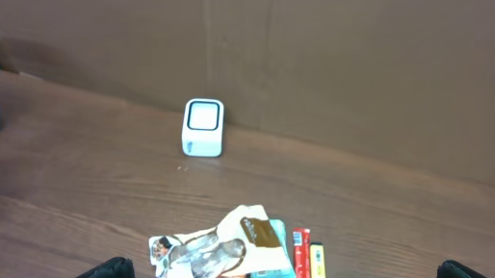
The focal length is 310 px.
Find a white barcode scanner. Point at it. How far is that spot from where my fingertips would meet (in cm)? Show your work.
Where the fingertips would meet: pixel (286, 274), depth: about 9.5 cm
White barcode scanner: pixel (203, 119), depth: about 74.2 cm
Forward = object depth - fingertip depth = 74.2 - 9.5 = 64.7 cm
Right of the fingertips: about -19.8 cm
Down from the fingertips: about -13.1 cm
Distance = sqrt(forward^2 + right^2 + down^2) = sqrt(64.7^2 + (-19.8)^2 + (-13.1)^2) = 68.9 cm
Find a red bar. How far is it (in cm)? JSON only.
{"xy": [301, 235], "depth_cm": 61.8}
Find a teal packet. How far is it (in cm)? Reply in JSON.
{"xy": [275, 276], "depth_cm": 53.9}
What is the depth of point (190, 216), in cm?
62.8
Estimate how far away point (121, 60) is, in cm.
82.1
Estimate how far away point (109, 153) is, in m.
0.728
